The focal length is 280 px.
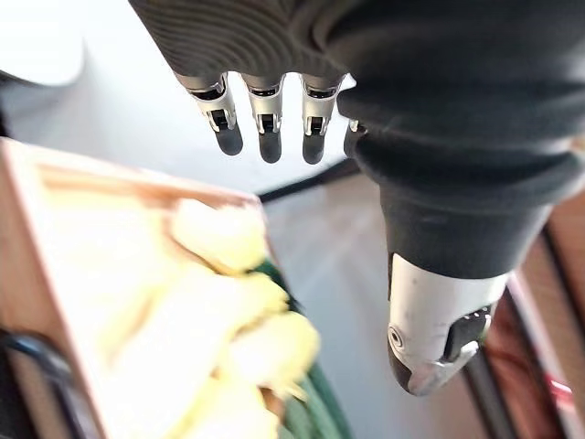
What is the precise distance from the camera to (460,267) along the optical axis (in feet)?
0.253

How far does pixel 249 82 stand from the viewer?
0.422ft

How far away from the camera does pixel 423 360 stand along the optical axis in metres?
0.108

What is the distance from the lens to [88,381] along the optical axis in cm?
16.1

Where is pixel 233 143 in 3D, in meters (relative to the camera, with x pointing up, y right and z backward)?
(0.052, -0.041, -0.169)

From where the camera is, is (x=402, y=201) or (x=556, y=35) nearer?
(x=556, y=35)

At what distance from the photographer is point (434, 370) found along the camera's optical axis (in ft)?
0.359

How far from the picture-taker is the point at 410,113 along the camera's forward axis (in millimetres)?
54

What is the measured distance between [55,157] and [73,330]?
5.00 inches

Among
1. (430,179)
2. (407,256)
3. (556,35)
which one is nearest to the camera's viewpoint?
(556,35)

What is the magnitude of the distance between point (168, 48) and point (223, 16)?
1.04 inches

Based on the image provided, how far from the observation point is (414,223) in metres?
0.076

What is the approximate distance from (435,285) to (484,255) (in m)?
0.017

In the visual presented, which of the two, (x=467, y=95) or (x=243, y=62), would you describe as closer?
(x=467, y=95)

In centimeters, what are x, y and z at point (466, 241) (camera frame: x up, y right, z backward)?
(-0.4, 4.3, -7.2)

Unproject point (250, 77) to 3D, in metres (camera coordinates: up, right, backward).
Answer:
(0.064, -0.021, -0.118)

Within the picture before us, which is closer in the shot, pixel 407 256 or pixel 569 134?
pixel 569 134

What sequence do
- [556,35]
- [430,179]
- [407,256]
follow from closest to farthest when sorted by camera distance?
[556,35] < [430,179] < [407,256]

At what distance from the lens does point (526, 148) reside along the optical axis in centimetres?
5.4

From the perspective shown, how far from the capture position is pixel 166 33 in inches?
2.96

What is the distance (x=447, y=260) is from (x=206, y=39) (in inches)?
3.52

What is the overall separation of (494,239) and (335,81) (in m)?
0.083

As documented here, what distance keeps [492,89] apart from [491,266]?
48 millimetres
